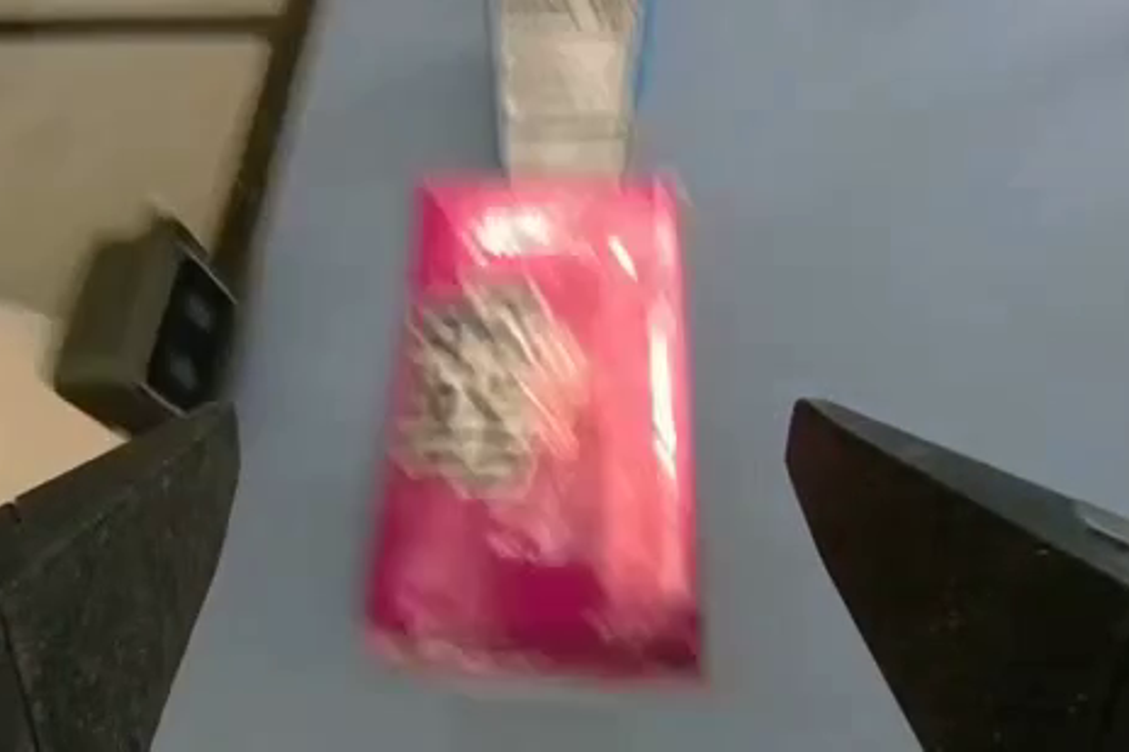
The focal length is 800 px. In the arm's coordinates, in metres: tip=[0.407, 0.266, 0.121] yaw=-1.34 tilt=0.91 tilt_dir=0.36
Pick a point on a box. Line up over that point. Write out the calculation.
Box: at (541, 424)
Spot straight below the gripper: (529, 452)
Error right in the picture ≈ 0.002 m
Error up in the picture ≈ 0.001 m
Picture right, in the arm's axes = (cos(yaw), sin(yaw)) = (cos(-1.34), sin(-1.34)) = (0.229, -0.973)
Picture up, in the arm's axes = (-sin(yaw), cos(yaw)) = (0.973, 0.229)
Move = error right × picture right + error up × picture up = 0.002 × (0.229, -0.973) + 0.001 × (0.973, 0.229) = (0.001, -0.002) m
Target = tip + move = (0.407, 0.266) + (0.001, -0.002) = (0.408, 0.264) m
Distance to move = √(0.001² + (-0.002)²) = 0.002 m
Lined up already (within 0.02 m)? 0.002 < 0.02, so yes
